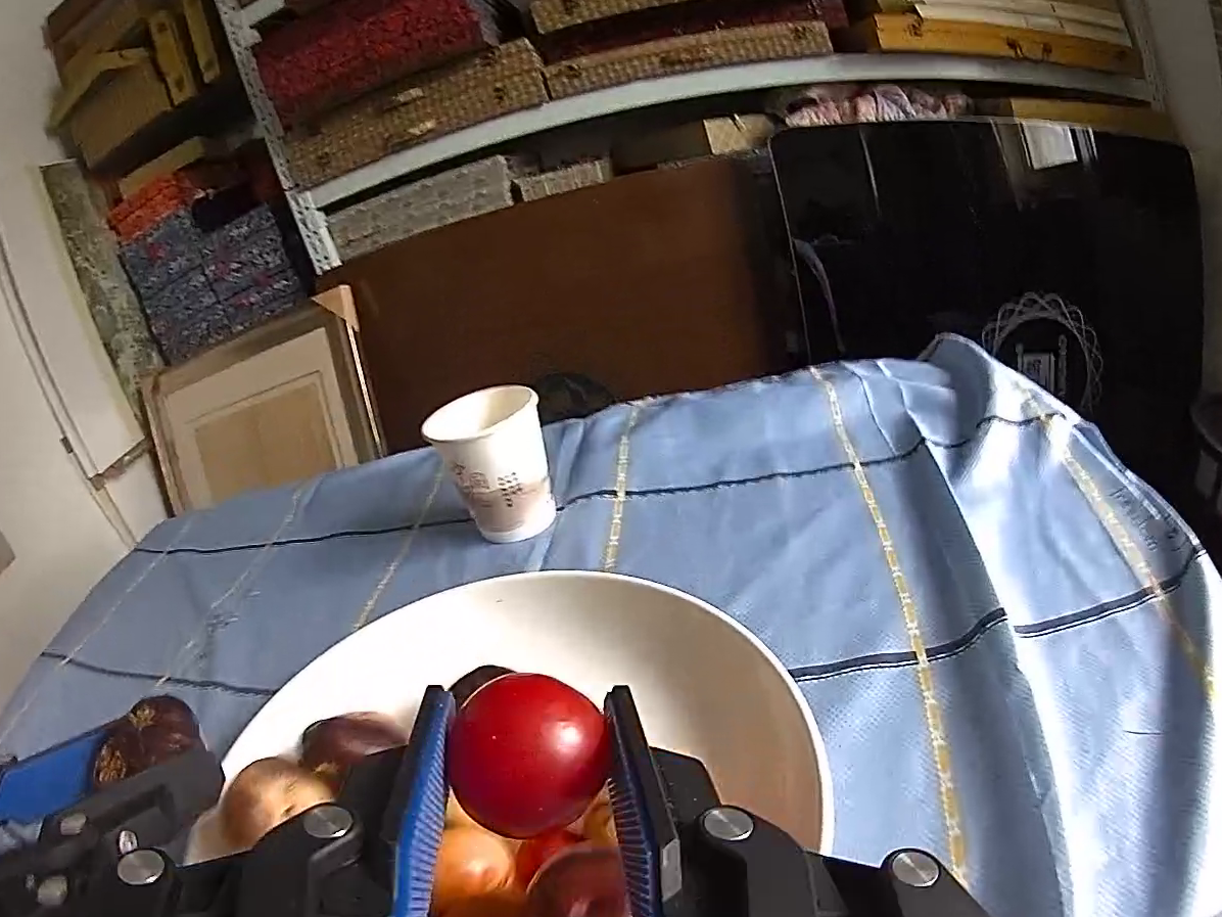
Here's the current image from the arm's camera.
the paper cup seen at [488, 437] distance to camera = 360 mm
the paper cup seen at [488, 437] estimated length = 103 mm
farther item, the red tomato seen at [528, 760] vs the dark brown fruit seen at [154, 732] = the dark brown fruit
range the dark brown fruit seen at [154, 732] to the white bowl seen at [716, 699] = 201 mm
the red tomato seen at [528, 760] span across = 28 mm
